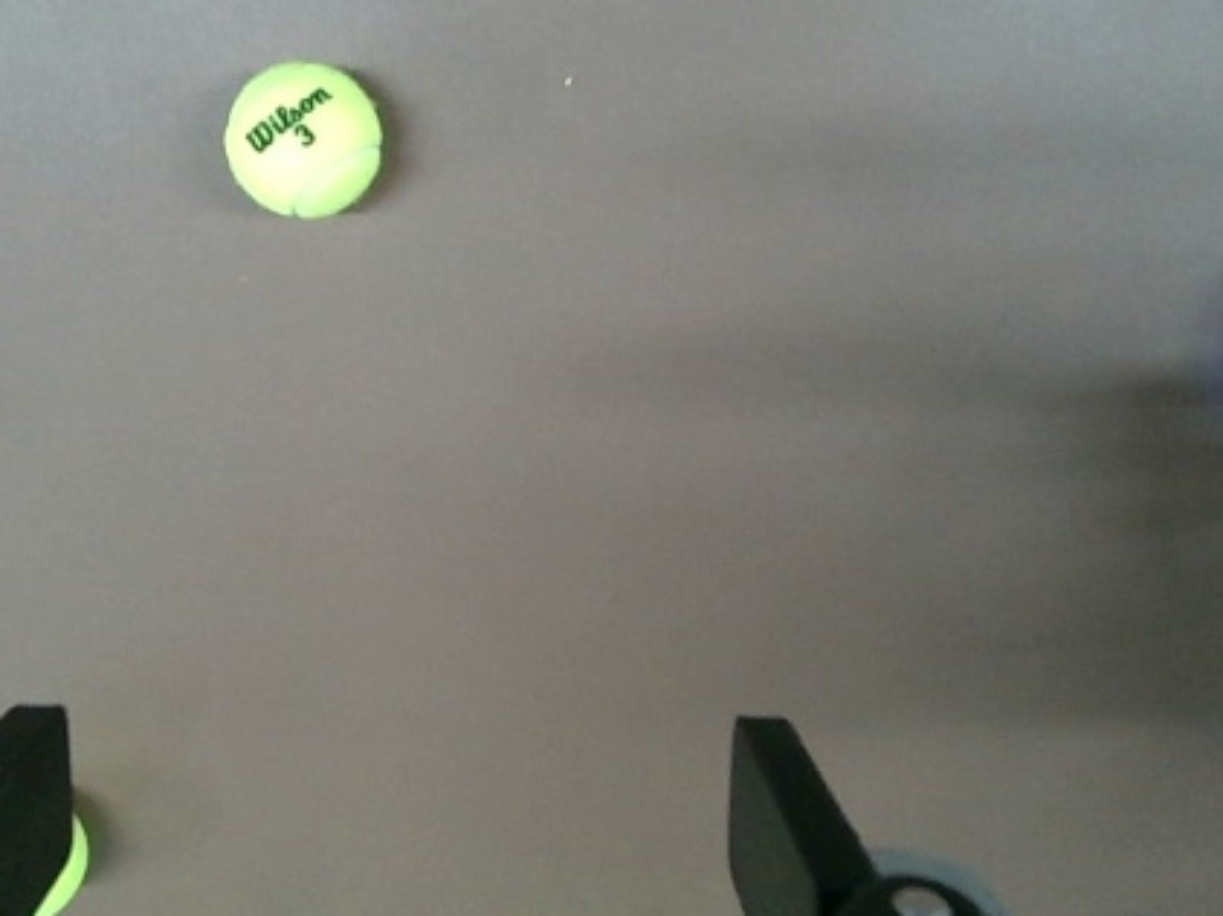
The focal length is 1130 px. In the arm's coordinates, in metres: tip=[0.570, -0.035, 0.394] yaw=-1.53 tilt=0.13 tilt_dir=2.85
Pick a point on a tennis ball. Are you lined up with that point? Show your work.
Tennis ball: at (305, 123)
Where the gripper would land: (485, 313)
Gap right in the image ≈ -0.072 m
Gap up in the image ≈ 0.094 m
Image right, in the arm's axes = (cos(yaw), sin(yaw)) = (cos(-1.53), sin(-1.53)) = (0.041, -0.999)
Image up, in the arm's axes = (-sin(yaw), cos(yaw)) = (0.999, 0.041)
Move = gap right × image right + gap up × image up = -0.072 × (0.041, -0.999) + 0.094 × (0.999, 0.041) = (0.091, 0.076) m
New position = tip + move = (0.570, -0.035) + (0.091, 0.076) = (0.661, 0.041) m
Distance to move = √(0.091² + 0.076²) = 0.119 m
Lined up (within 0.02 m)? 0.119 ≥ 0.02, so no
